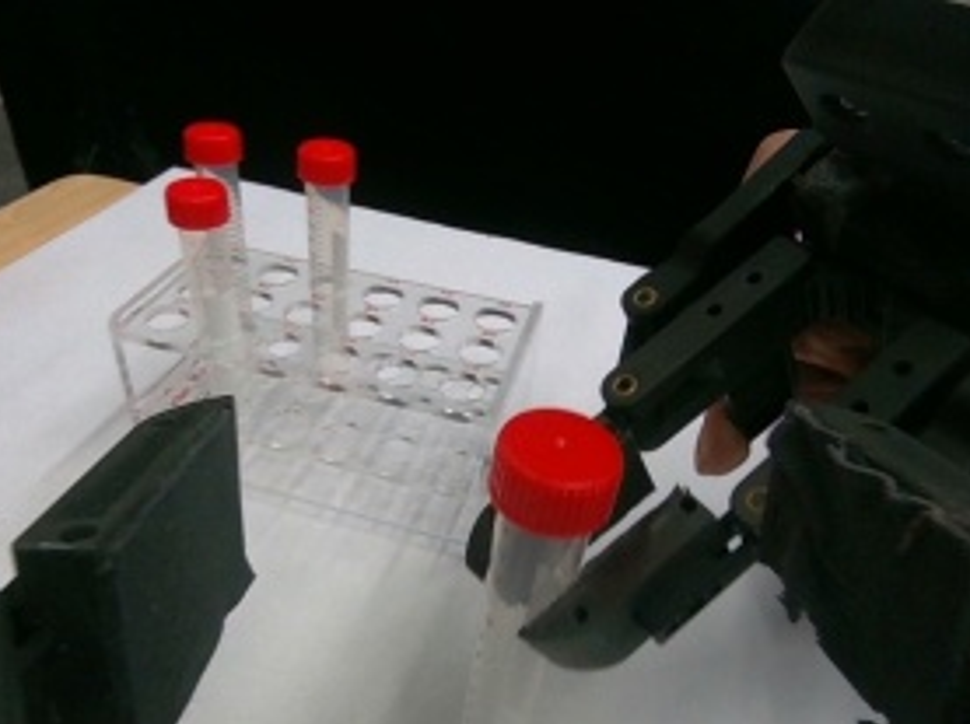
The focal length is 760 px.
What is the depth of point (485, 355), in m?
0.294
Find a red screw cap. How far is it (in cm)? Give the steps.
Pixel: (562, 459)
Edge pixels: (492, 473), (621, 473)
Apparent span = 621 − 492 = 129 px
Real span ≈ 2.0 cm
Depth = focal length × real span / apparent span = 760 × 2.0 / 129 = 11.8 cm
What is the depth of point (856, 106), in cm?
12.8
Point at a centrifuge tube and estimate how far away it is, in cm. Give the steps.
Pixel: (327, 155)
Edge pixels: (327, 138), (327, 386)
Apparent span = 386 − 138 = 248 px
Real span ≈ 9.6 cm
Depth = focal length × real span / apparent span = 760 × 9.6 / 248 = 29.4 cm
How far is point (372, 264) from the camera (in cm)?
48.1
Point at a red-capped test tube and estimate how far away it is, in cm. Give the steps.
Pixel: (194, 194)
Edge pixels: (191, 175), (237, 380)
Apparent span = √((237 − 191)² + (380 − 175)²) = 210 px
Real span ≈ 7.6 cm
Depth = focal length × real span / apparent span = 760 × 7.6 / 210 = 27.5 cm
